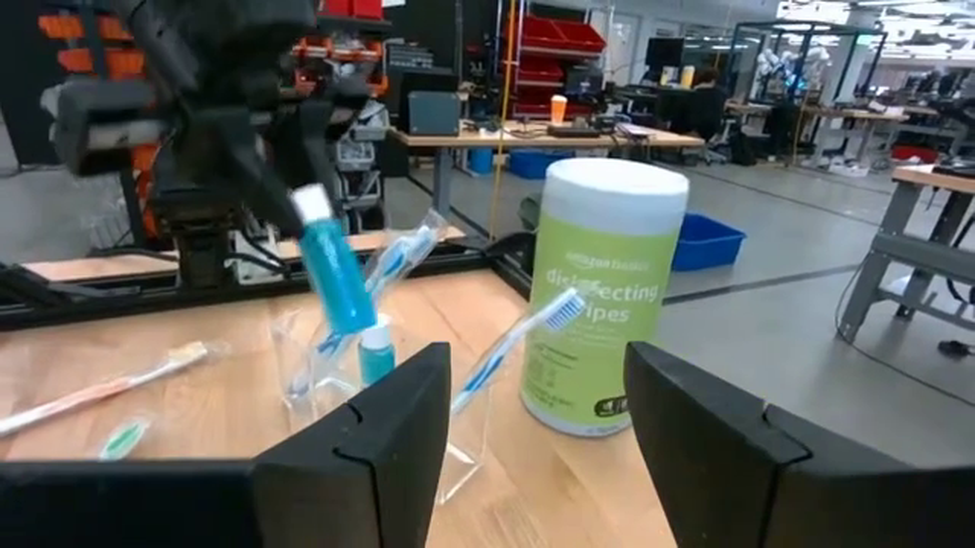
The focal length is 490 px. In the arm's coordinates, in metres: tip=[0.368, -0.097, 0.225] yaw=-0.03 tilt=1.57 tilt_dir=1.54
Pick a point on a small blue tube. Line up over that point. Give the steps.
Small blue tube: pixel (329, 261)
Going straight down, the gripper lands: below the image
Gap right in the image ~ -0.103 m
Gap up in the image ~ 0.178 m
Image right, in the arm's axes = (cos(yaw), sin(yaw)) = (cos(-0.03), sin(-0.03)) = (1.000, -0.030)
Image up, in the arm's axes = (-sin(yaw), cos(yaw)) = (0.030, 1.000)
Move = gap right * image right + gap up * image up = -0.103 * (1.000, -0.030) + 0.178 * (0.030, 1.000) = (-0.098, 0.181) m
New position = tip + move = (0.368, -0.097) + (-0.098, 0.181) = (0.270, 0.084) m
Distance to move = sqrt((-0.098)**2 + 0.181**2) = 0.206 m
Lined up before the move (within 0.02 m)? 0.206 >= 0.02, so no
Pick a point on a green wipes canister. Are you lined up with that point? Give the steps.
Green wipes canister: pixel (614, 200)
Going straight down, the gripper lands: below the image
Gap right in the image ~ 0.072 m
Gap up in the image ~ 0.228 m
Image right, in the arm's axes = (cos(yaw), sin(yaw)) = (cos(-0.03), sin(-0.03)) = (1.000, -0.030)
Image up, in the arm's axes = (-sin(yaw), cos(yaw)) = (0.030, 1.000)
Move = gap right * image right + gap up * image up = 0.072 * (1.000, -0.030) + 0.228 * (0.030, 1.000) = (0.079, 0.226) m
New position = tip + move = (0.368, -0.097) + (0.079, 0.226) = (0.447, 0.129) m
Distance to move = sqrt(0.079**2 + 0.226**2) = 0.239 m
Lined up (within 0.02 m)? 0.239 >= 0.02, so no
